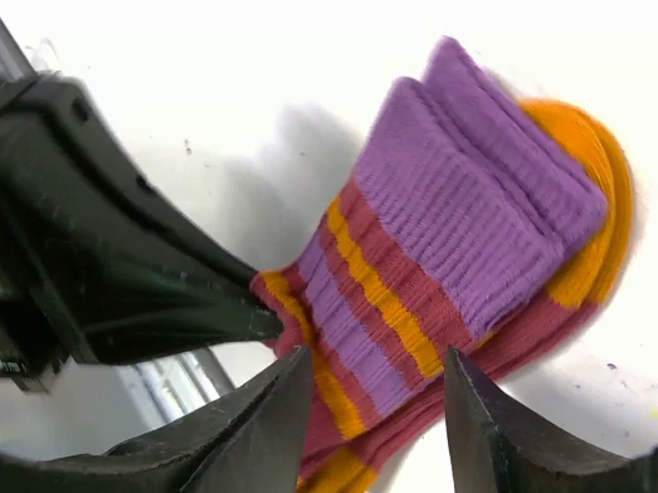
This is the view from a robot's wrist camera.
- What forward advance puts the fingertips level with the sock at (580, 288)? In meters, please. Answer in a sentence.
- Along the tool axis, the sock at (580, 288) sits beyond the tool tip by 0.014 meters.
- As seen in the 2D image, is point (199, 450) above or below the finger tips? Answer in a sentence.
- Point (199, 450) appears below the finger tips in the 2D image.
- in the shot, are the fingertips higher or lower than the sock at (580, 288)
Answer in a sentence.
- In the shot, the fingertips appear lower than the sock at (580, 288).
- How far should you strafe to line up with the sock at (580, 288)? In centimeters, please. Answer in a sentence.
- The lateral move that lines the hand up with the sock at (580, 288) is 6.0 centimeters to the right.
